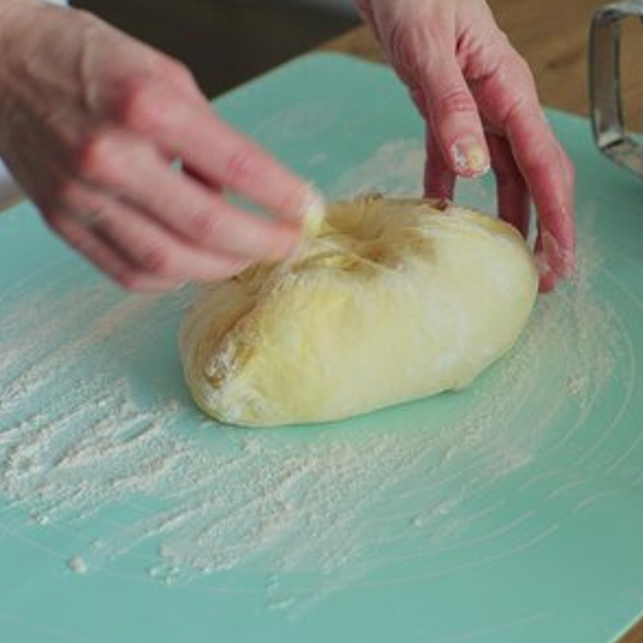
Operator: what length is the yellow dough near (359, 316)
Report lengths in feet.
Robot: 0.6 ft.
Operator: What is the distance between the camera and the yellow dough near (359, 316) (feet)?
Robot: 4.0 ft.
